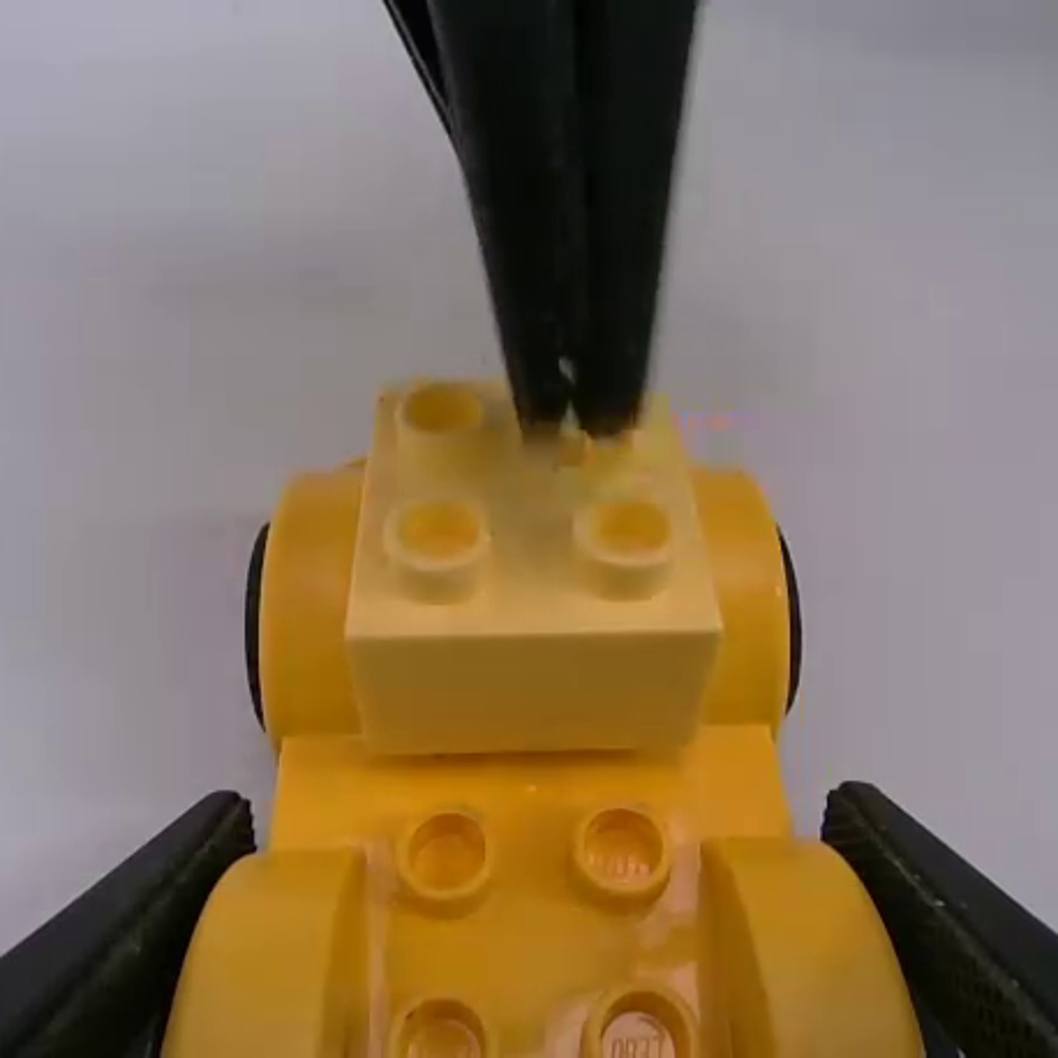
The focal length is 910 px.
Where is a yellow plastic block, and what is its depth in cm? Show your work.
Pixel: (534, 597)
Edge pixels: (354, 568), (710, 568)
Span in pixels = 710 - 354 = 356 px
True span: about 3.3 cm
Depth = focal length * true span / span in pixels = 910 * 3.3 / 356 = 8.4 cm
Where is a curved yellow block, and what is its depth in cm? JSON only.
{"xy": [807, 982], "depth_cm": 7.0}
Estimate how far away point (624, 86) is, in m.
0.060
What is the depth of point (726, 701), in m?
0.096
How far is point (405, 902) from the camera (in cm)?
8.4
